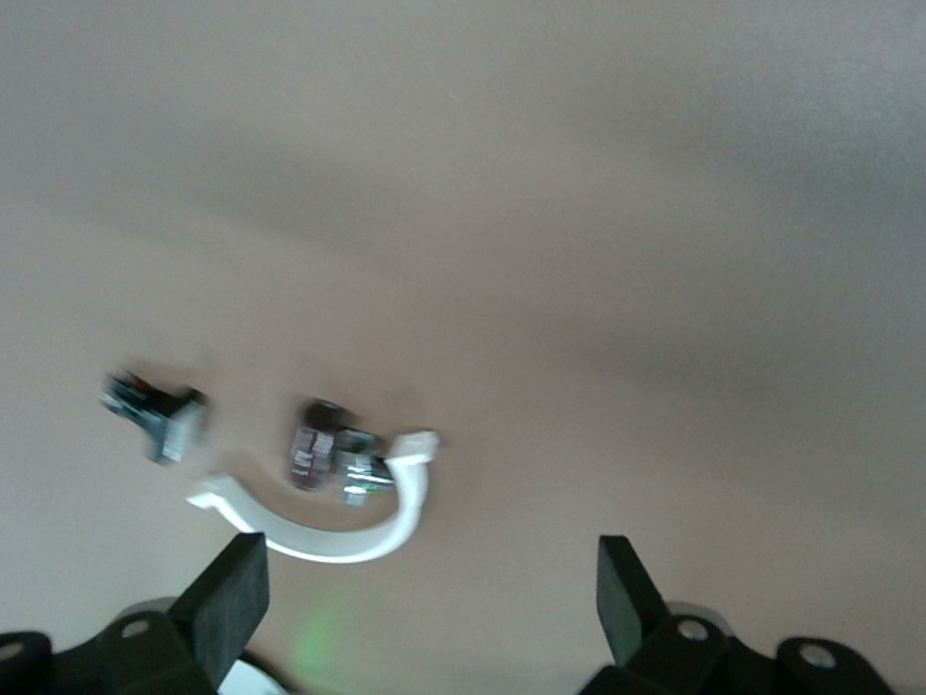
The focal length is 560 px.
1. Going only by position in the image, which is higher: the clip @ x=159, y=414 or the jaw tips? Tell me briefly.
In the image, the clip @ x=159, y=414 appears higher than the jaw tips.
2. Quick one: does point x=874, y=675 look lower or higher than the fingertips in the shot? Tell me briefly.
In the shot, point x=874, y=675 appears lower than the fingertips.
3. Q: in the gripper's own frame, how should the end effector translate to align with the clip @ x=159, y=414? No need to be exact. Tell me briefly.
Move 196 millimetres left and 3 millimetres up.
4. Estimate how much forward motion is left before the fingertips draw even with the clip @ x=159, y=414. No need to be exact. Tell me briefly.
About 209 millimetres.
